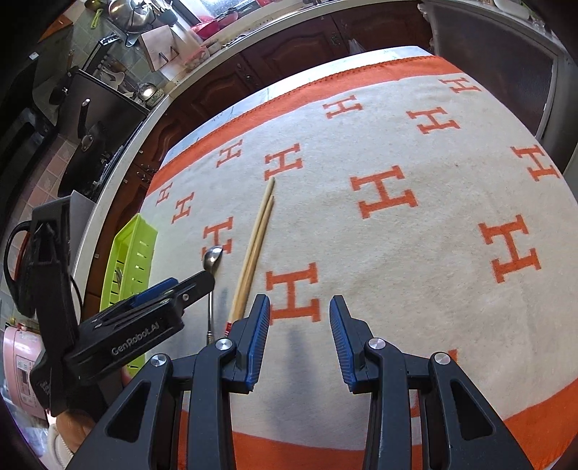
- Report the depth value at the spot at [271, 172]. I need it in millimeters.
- 237 mm
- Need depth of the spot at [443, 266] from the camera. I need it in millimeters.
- 125 mm
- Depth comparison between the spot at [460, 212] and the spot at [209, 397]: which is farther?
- the spot at [460, 212]
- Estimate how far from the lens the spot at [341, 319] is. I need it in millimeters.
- 97 mm
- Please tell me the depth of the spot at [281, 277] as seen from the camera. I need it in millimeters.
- 178 mm
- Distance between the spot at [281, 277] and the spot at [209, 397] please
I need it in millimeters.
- 129 mm
